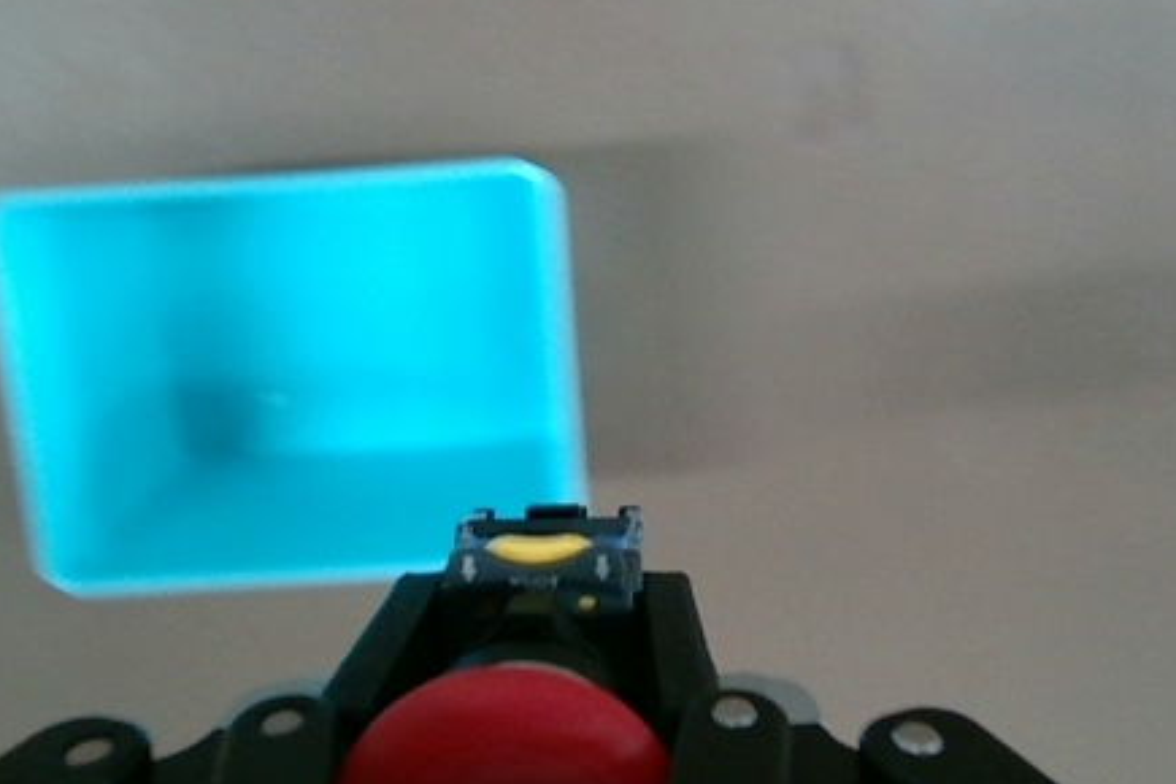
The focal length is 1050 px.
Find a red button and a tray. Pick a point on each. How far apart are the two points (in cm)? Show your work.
Red button: at (498, 766), depth ~ 10.5 cm
Tray: at (277, 377), depth ~ 33.7 cm
Offset across the image ~ 9.6 cm
Depth offset = 33.7 - 10.5 = 23.2 cm
Straight-line distance = sqrt(offset across the image**2 + depth offset**2) = sqrt(9.6**2 + 23.2**2) = 25.1 cm
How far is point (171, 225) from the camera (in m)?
0.326
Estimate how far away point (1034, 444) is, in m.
0.342
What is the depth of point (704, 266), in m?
0.331
